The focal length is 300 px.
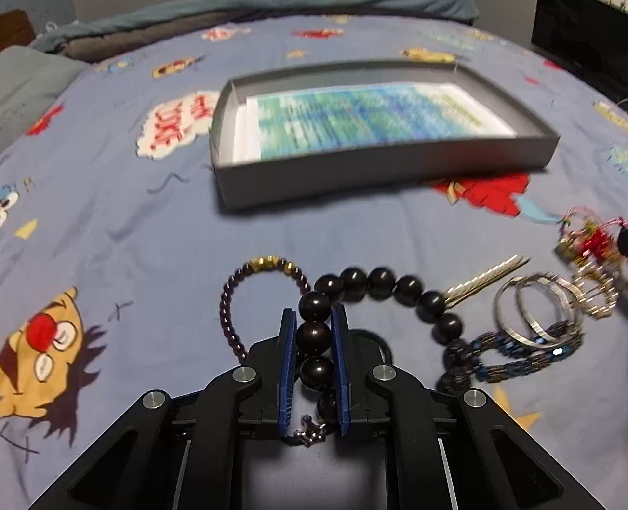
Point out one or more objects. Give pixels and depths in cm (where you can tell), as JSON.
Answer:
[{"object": "pearl hair clip", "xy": [489, 280], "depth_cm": 14.5}, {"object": "dark screen", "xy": [590, 42]}, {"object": "bed sheet", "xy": [123, 239], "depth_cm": 18.0}, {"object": "small purple bead bracelet", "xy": [231, 307]}, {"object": "open grey box", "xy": [412, 167], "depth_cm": 18.8}, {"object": "folded blanket", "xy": [267, 8], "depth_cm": 76.4}]

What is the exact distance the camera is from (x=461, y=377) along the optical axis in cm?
10.8

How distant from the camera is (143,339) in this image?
13.4 centimetres

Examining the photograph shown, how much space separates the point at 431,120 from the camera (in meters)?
0.260

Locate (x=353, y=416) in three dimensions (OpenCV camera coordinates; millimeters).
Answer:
(9, 39, 64)

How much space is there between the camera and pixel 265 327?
0.141 m

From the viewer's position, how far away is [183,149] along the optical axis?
24.4 cm

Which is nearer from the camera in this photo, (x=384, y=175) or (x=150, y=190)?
(x=384, y=175)

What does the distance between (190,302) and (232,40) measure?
27.54 inches

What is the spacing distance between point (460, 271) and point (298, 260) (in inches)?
3.63

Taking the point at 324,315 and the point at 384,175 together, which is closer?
the point at 324,315

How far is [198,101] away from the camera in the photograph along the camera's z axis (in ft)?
1.020

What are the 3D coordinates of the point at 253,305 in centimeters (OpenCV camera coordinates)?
(-3.1, 2.6, 14.9)

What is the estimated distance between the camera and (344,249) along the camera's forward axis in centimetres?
16.8

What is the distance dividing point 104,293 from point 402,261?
18.1 cm

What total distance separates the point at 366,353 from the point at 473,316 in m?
0.080

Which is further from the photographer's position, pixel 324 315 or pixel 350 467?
pixel 324 315

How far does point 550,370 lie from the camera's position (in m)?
0.108
